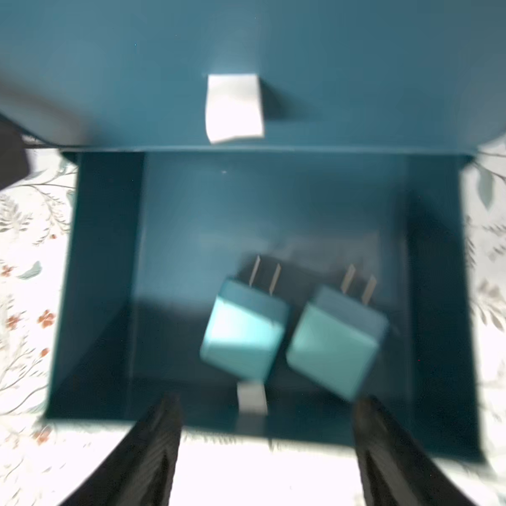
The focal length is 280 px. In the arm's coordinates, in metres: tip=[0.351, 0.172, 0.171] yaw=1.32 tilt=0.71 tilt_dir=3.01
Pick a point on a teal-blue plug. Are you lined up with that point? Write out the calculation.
Teal-blue plug: pixel (244, 334)
Going straight down, the gripper lands at: (288, 371)
Error right in the image ≈ -0.022 m
Error up in the image ≈ 0.022 m
Image right, in the arm's axes = (cos(yaw), sin(yaw)) = (cos(1.32), sin(1.32)) = (0.248, 0.969)
Image up, in the arm's axes = (-sin(yaw), cos(yaw)) = (-0.969, 0.248)
Move = error right × image right + error up × image up = -0.022 × (0.248, 0.969) + 0.022 × (-0.969, 0.248) = (-0.027, -0.016) m
Target = tip + move = (0.351, 0.172) + (-0.027, -0.016) = (0.324, 0.156) m
Length of the move = √((-0.027)² + (-0.016)²) = 0.031 m
Lined up (within 0.02 m)? 0.031 ≥ 0.02, so no
